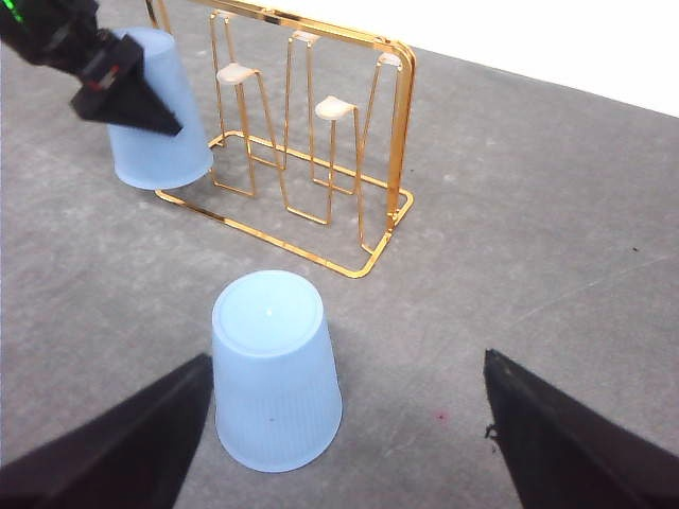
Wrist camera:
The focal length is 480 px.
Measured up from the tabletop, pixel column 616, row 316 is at 0.0 in.
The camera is 12.0 in above the tabletop.
